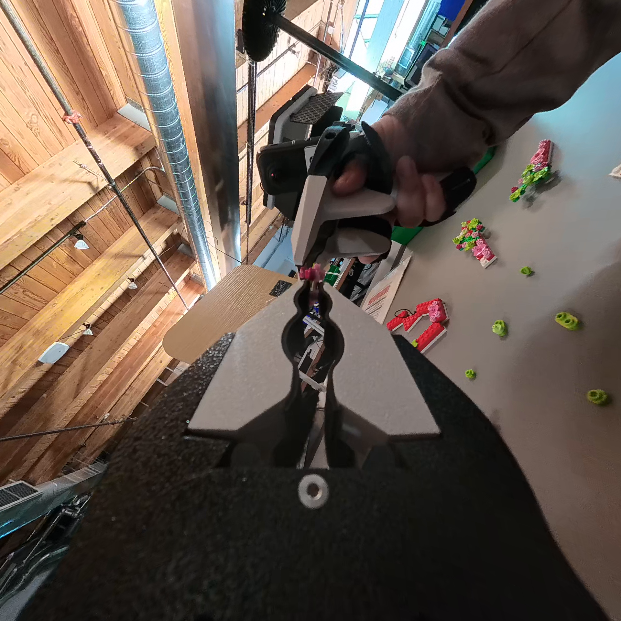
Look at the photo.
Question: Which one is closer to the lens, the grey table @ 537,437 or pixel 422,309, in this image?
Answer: the grey table @ 537,437

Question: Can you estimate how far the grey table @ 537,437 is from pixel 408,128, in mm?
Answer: approx. 221 millimeters

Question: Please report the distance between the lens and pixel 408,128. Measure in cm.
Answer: approx. 19.3 centimeters

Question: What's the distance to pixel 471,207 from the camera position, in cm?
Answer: approx. 42.2 centimeters

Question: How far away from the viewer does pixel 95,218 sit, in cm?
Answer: approx. 295.6 centimeters

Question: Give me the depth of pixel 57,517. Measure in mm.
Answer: approx. 4614 millimeters

